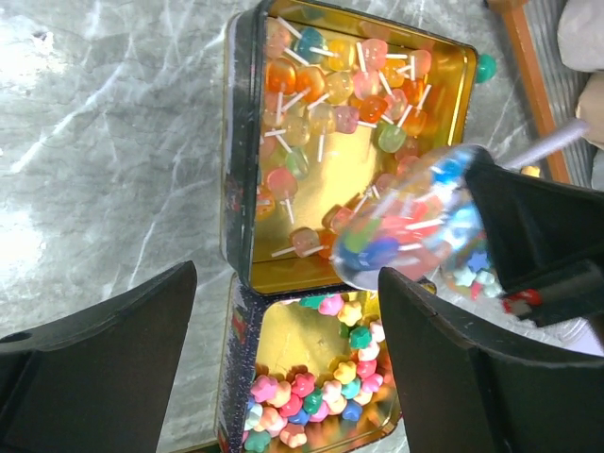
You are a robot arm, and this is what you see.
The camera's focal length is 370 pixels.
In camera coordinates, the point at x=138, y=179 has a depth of 229 mm.
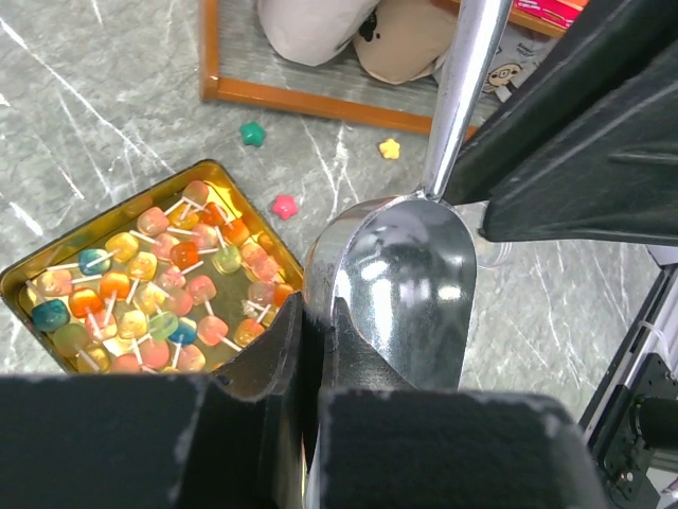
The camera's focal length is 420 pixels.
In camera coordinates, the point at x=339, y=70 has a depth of 459 mm.
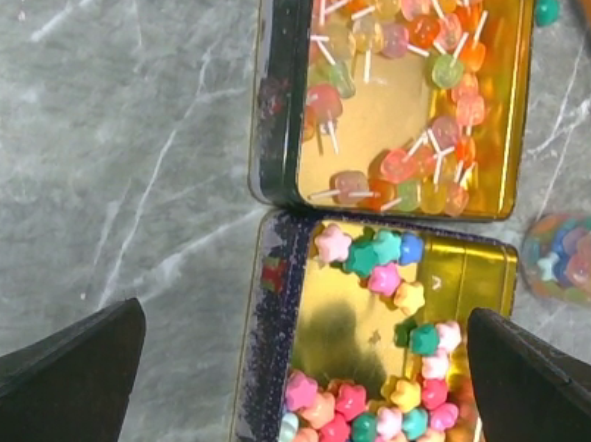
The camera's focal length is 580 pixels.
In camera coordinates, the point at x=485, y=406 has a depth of 125 mm.
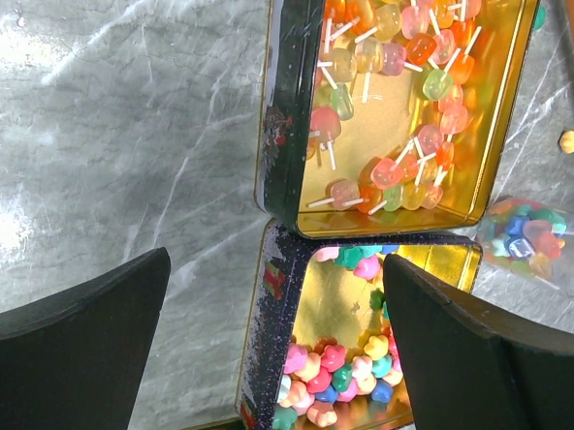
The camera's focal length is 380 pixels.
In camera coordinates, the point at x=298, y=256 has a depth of 225 mm.
